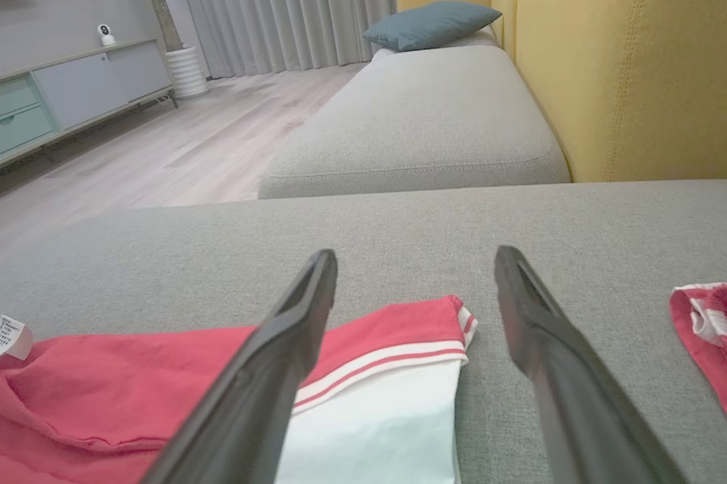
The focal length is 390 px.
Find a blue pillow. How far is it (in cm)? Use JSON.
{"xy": [426, 27], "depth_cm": 157.5}
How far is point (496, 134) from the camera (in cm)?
67.6
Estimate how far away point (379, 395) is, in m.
0.218
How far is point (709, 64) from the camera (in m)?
0.461
